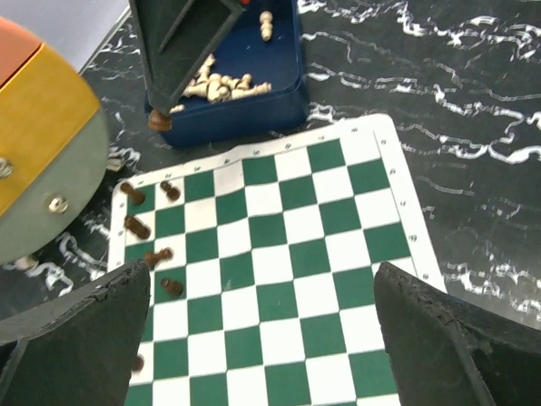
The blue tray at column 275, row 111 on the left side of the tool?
no
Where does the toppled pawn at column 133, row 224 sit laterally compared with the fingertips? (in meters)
left by 0.139 m
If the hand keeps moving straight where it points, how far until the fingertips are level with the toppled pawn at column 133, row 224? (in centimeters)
18.1 cm
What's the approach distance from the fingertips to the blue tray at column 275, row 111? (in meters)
0.286 m
